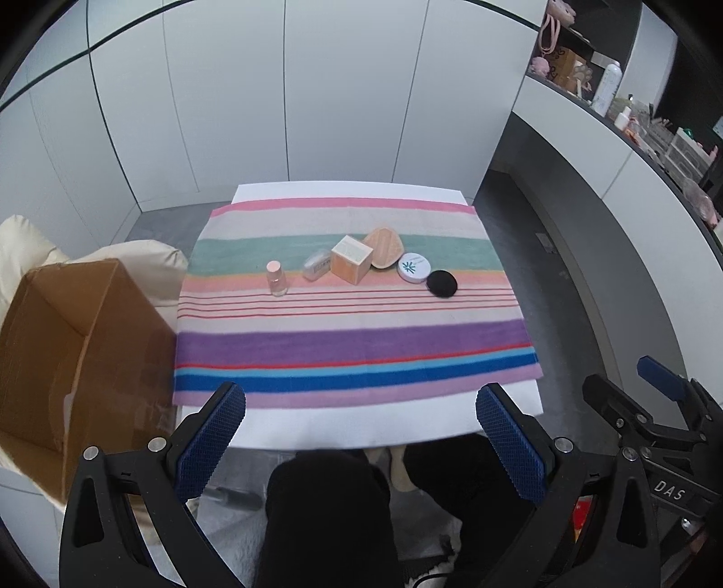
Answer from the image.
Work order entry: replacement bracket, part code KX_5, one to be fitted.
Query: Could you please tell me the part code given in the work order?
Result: KX_5
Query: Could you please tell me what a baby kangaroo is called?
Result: A baby kangaroo is called a joey.
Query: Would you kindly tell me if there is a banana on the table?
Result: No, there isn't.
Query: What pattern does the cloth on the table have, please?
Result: Multicoloured stripes
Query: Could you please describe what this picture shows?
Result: A few small items sit on a cloth-covered white table, with black gripper parts in the foreground, a cardboard box to the left and a cluttered shelf at the upper right.
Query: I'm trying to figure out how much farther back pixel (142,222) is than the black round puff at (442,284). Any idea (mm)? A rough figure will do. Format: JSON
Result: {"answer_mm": 644}
